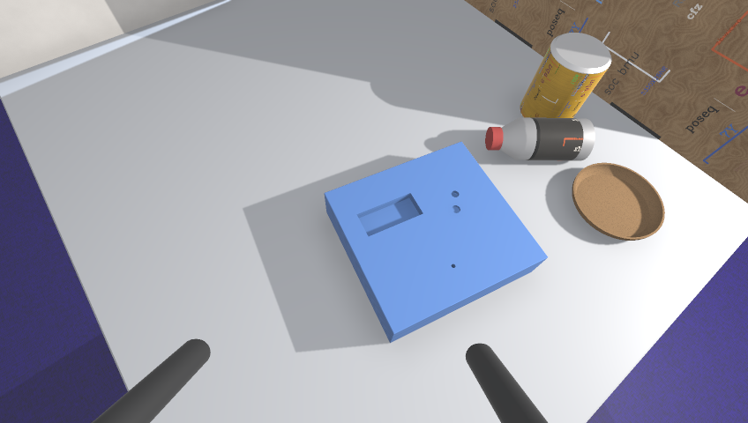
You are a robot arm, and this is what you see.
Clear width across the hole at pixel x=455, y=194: 0.009 metres
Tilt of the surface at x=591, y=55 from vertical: 90 deg
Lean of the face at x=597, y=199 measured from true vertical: 90 deg
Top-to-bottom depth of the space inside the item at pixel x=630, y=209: 0.013 metres
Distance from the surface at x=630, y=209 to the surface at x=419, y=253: 0.293 metres
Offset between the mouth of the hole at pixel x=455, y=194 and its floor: 0.004 metres
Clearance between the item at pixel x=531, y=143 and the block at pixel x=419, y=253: 0.041 metres
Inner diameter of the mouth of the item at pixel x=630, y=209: 0.106 metres
